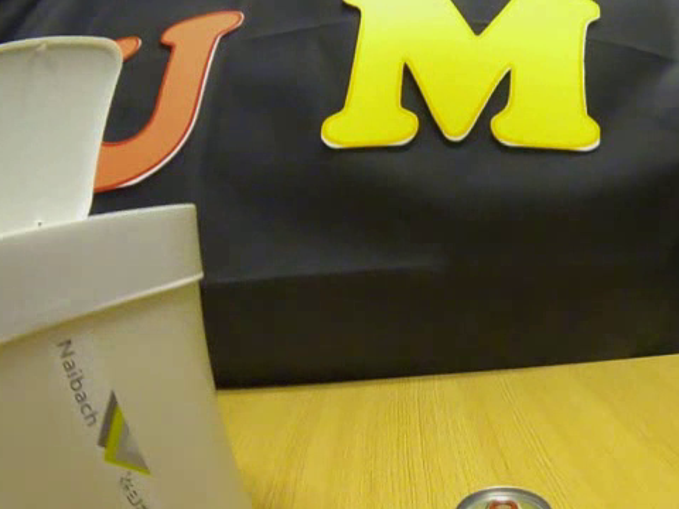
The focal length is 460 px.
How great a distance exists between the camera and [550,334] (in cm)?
54.1

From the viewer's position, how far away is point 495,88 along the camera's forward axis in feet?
1.686

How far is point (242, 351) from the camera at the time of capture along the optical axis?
23.35 inches

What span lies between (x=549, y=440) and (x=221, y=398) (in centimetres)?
43.9

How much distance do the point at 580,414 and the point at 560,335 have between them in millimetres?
157

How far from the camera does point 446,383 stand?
1.800ft

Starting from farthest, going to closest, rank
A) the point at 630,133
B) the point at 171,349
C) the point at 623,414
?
the point at 630,133
the point at 623,414
the point at 171,349

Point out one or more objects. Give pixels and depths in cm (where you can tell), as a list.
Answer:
- white garbage bin (65, 430)
- wooden table (631, 444): 33.2 cm
- black cloth wall (518, 246): 52.5 cm

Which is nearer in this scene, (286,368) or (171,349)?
(171,349)

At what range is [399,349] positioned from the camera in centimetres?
57.2

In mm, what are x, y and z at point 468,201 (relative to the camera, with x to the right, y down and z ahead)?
(149, -74, 527)

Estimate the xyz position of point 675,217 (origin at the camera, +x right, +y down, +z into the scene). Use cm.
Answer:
(44.0, -8.3, 49.4)

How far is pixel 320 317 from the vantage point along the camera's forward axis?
1.863 ft

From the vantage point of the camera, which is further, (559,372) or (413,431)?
(559,372)

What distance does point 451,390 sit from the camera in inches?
20.76

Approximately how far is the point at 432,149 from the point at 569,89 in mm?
198

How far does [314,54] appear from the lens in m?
0.542

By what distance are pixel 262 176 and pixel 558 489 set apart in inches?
19.67
